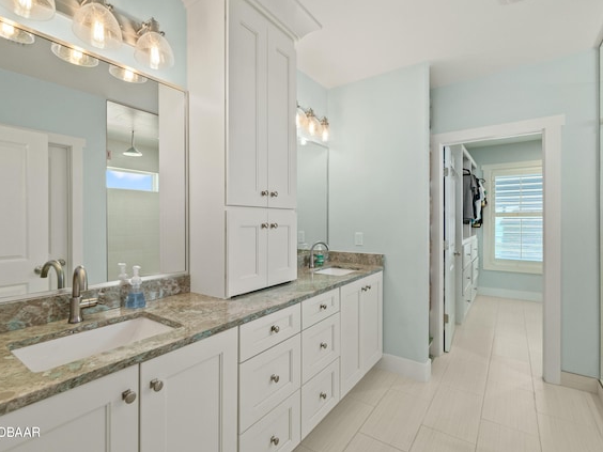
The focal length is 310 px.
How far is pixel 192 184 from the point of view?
5.49ft

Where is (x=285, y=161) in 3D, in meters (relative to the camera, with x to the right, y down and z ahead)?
(-0.10, -0.40, 1.91)

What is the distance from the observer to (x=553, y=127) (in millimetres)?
2397

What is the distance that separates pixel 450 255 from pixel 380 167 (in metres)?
1.21

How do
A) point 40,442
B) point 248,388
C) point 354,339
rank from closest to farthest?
point 40,442 < point 248,388 < point 354,339

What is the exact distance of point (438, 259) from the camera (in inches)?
109

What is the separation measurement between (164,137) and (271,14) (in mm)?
932

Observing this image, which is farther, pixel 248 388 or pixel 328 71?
pixel 328 71

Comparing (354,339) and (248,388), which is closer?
(248,388)

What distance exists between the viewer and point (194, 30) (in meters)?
1.66

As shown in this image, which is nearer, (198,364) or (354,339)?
(198,364)

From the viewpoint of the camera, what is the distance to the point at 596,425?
1947 millimetres

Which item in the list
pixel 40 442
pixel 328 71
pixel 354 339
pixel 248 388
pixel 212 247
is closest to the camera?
pixel 40 442

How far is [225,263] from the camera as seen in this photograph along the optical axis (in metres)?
1.54

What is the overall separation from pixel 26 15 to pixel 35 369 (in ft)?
4.27

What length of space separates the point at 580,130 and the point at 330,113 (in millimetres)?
1946

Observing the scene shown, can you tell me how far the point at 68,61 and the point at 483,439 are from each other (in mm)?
2892

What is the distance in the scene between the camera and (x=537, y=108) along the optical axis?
2.46 metres

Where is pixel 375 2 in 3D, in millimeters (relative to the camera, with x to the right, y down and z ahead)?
(434, -1311, 1794)

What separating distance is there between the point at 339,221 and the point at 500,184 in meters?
3.70

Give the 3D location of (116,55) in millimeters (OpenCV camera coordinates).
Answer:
(-881, -811, 1427)

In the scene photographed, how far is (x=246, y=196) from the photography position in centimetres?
163

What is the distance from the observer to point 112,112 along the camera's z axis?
1437 mm
